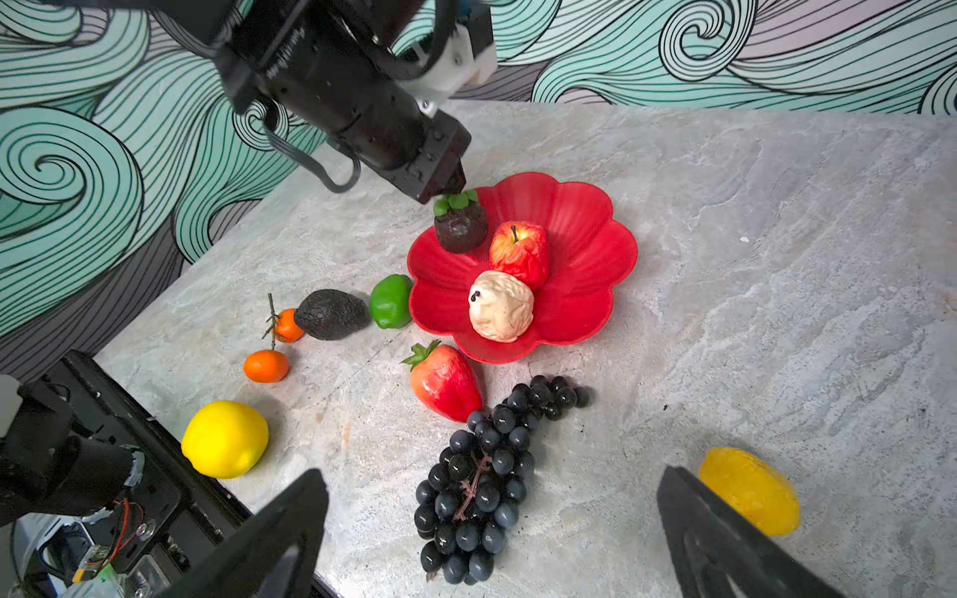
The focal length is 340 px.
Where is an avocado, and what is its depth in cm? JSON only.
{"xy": [330, 316], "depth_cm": 38.8}
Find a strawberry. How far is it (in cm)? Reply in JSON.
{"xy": [443, 378], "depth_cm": 31.2}
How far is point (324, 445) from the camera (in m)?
0.35
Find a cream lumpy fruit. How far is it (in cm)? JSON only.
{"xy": [500, 295], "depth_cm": 31.1}
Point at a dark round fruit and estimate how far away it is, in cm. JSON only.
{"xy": [430, 557], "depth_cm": 24.7}
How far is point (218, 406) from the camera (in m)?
0.34
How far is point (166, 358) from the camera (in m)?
0.47
